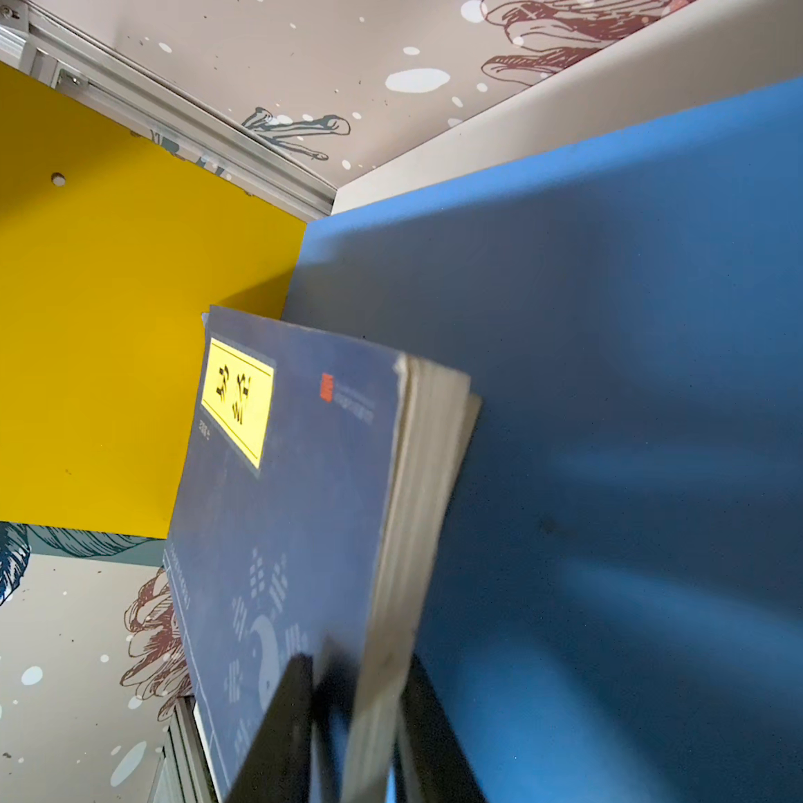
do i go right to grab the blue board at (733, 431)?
Yes

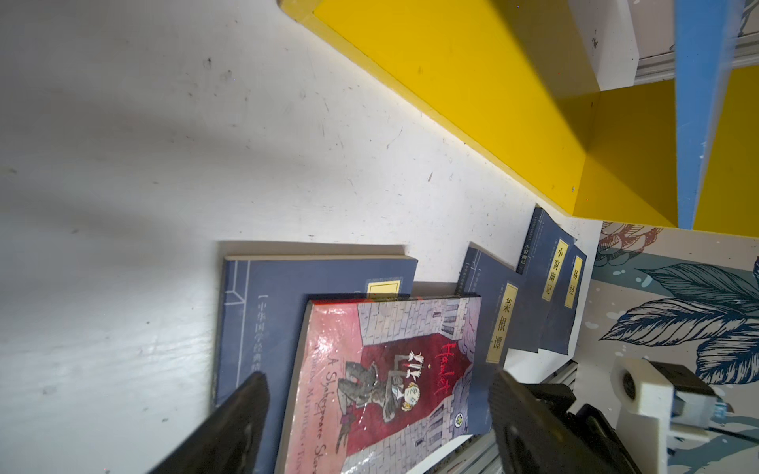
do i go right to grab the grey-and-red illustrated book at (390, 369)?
Yes

